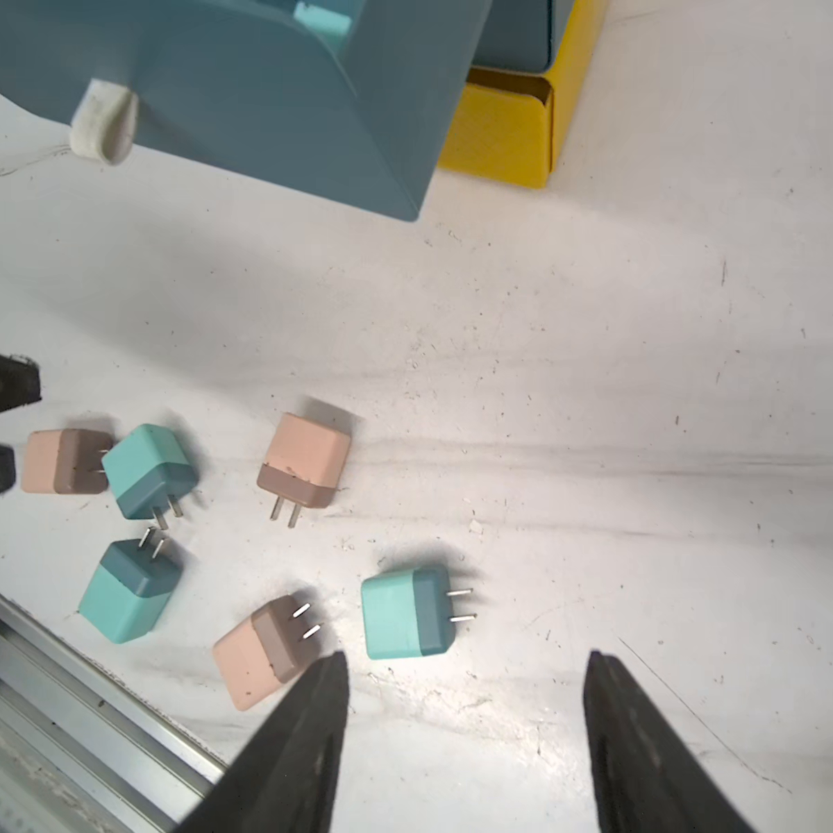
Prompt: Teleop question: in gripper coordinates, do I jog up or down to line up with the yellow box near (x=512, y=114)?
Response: up

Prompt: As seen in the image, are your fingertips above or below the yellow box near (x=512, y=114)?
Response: below

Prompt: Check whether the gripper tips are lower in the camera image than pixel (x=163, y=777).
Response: no

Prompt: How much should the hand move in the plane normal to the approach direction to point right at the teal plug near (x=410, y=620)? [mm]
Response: 32 mm left and 114 mm down

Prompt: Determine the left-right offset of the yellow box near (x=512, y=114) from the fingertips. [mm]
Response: 22 mm right

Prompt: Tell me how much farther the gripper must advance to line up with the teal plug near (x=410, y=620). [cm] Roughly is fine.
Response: 11 cm

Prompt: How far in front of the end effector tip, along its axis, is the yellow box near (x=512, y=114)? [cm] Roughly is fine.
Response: 23 cm

